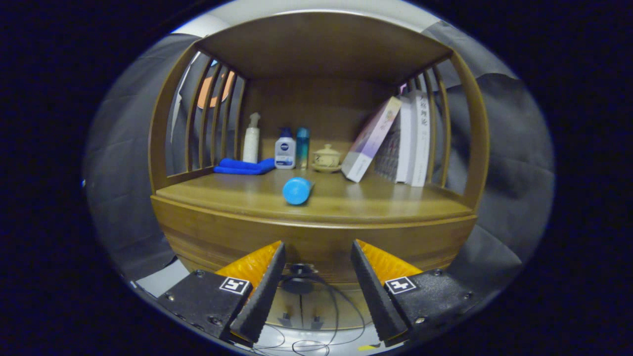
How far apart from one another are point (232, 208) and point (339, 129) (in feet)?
1.356

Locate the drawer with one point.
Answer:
(316, 296)

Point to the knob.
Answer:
[298,271]

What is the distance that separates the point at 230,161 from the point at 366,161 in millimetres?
328

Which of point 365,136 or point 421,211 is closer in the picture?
point 421,211

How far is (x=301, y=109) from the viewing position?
0.456 m

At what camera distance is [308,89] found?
0.439 m

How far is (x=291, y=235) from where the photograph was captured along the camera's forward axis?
15.6cm

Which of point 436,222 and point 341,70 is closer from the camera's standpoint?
point 436,222

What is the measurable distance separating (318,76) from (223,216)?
53.5cm

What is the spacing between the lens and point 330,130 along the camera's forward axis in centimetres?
47.4

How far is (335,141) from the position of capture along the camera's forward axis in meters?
0.481

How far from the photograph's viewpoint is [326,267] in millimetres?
163

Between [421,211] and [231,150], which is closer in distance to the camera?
[421,211]

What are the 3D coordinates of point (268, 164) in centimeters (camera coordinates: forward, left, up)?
(42.7, 14.6, 5.1)

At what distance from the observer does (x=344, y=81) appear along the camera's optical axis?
0.432m

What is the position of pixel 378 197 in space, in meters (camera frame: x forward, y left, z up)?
(0.236, -0.089, -0.030)

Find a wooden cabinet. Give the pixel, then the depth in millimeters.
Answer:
(316, 232), 154 millimeters

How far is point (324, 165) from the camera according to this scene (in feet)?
1.380

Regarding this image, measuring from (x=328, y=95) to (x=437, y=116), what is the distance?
13.36 inches
